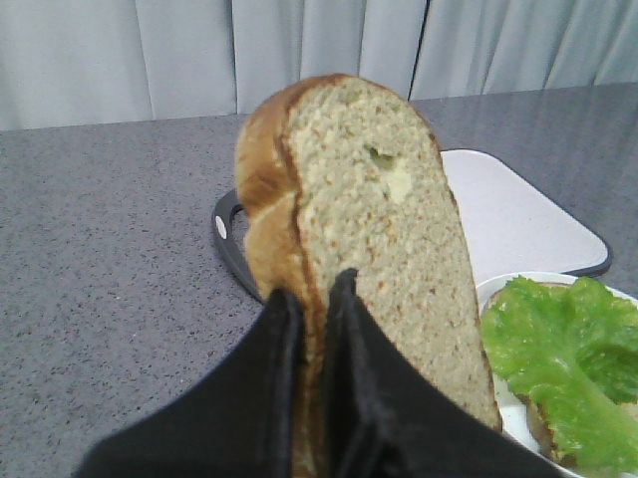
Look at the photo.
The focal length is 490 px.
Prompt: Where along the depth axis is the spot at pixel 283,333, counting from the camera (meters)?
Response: Approximately 0.097 meters.

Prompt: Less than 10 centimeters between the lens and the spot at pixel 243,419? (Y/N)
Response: Y

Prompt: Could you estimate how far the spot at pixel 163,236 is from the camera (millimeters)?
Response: Close to 458 millimeters.

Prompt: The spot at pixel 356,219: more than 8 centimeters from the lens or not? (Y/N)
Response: Y

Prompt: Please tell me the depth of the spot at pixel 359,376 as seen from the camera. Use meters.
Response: It's about 0.081 meters away.

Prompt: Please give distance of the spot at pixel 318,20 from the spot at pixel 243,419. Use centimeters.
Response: About 67.3 centimeters, straight-line.

